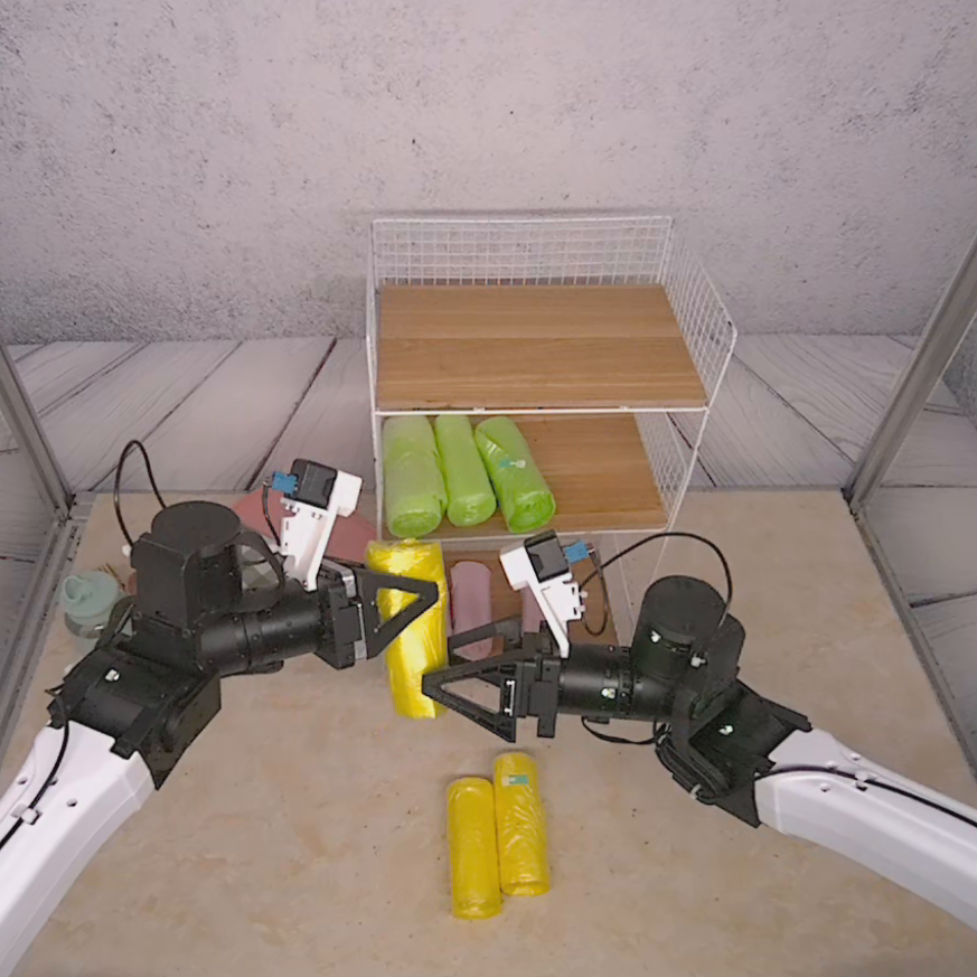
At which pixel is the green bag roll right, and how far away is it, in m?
(470, 500), 0.840 m
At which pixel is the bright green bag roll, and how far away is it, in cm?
(527, 505), 83.9 cm
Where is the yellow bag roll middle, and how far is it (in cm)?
(473, 845), 85.6 cm
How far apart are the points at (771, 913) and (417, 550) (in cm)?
55.0
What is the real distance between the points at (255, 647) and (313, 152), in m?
0.595
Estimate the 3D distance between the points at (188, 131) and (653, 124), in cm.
49.0
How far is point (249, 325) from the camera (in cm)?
107.4
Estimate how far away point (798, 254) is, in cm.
99.8
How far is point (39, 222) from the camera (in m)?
0.961
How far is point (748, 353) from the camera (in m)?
1.100
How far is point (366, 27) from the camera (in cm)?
82.0
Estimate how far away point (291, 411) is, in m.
1.166
